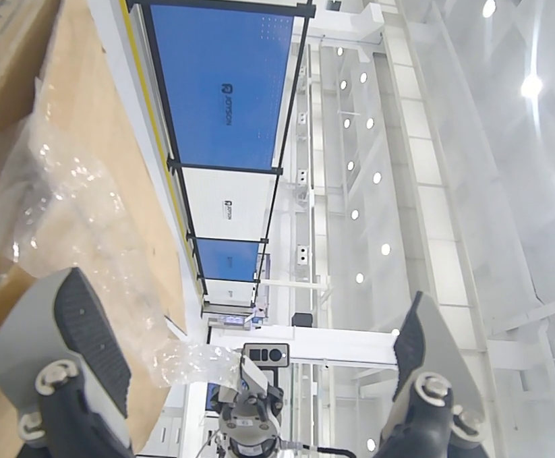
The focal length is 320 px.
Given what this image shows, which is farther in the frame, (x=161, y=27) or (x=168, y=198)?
(x=168, y=198)

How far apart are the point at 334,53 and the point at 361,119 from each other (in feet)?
6.323

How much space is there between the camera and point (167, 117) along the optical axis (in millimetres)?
2832

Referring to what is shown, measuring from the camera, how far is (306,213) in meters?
6.992

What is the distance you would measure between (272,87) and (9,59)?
2.682 metres

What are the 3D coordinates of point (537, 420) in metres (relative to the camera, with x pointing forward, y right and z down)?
(3.668, 3.194, 2.307)

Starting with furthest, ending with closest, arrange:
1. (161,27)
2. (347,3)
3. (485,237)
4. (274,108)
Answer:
(347,3) > (485,237) > (274,108) > (161,27)

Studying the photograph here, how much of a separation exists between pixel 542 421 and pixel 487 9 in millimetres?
5601

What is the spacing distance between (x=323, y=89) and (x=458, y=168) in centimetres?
397.1

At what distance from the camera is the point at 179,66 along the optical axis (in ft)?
8.077

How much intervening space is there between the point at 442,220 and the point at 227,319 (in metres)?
4.163

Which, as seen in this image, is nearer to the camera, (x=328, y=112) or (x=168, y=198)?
(x=168, y=198)

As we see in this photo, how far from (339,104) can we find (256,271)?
186.43 inches

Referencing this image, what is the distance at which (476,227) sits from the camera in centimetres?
492.5

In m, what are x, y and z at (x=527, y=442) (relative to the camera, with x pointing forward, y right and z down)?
(3.706, 3.151, 2.641)

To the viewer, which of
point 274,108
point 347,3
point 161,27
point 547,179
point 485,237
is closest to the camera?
point 161,27

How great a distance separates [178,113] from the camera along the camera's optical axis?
2794mm

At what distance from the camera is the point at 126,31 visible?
6.998 feet

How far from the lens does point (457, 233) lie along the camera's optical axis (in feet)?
16.904

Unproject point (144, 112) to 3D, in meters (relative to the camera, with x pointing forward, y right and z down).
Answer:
(2.581, -1.043, -0.918)

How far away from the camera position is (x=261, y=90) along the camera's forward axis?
262.2 cm

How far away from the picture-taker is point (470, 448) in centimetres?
7.0
